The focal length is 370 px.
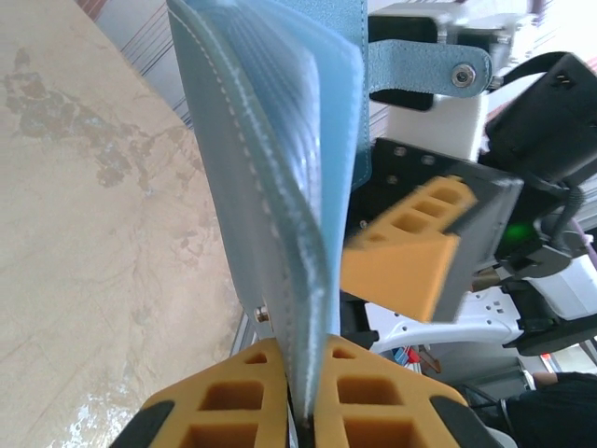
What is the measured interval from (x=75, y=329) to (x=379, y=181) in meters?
0.288

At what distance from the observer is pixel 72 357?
0.300m

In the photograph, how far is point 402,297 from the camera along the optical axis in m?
0.122

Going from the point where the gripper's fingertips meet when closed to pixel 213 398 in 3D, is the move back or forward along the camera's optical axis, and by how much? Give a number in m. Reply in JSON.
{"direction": "back", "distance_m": 0.026}

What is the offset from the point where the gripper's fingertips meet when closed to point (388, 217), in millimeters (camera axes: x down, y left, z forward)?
(-36, -32, 34)

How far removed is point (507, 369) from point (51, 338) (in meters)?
3.537

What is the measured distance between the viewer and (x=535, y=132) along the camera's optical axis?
177 millimetres

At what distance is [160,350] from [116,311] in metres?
0.061

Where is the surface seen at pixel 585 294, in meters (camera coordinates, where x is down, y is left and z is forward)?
(0.074, -0.297, 0.368)

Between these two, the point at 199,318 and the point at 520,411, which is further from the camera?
the point at 520,411

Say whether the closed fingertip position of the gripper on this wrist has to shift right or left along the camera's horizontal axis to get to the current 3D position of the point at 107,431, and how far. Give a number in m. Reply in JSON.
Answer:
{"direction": "left", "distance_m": 0.155}

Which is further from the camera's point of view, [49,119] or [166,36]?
[166,36]

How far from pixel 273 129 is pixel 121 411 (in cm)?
33.6

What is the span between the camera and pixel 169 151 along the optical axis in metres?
0.524

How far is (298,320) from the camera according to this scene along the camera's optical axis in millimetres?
67

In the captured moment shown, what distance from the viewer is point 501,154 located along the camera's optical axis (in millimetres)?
190

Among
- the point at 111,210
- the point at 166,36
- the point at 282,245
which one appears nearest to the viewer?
the point at 282,245

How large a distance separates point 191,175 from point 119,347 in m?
0.278

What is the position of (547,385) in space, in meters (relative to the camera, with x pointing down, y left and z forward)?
(1.137, -1.748, 2.490)

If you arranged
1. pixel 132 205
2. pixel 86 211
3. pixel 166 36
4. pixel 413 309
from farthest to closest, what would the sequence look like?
pixel 166 36 → pixel 132 205 → pixel 86 211 → pixel 413 309

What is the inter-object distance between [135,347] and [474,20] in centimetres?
36.7

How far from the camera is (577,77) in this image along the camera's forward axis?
0.161m

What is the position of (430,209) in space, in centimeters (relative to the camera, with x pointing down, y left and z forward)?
(-0.4, -5.0, 13.3)

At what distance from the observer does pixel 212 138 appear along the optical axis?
0.295 ft

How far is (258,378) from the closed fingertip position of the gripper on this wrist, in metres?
0.024

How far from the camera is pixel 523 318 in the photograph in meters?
0.433

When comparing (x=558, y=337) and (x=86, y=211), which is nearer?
(x=86, y=211)
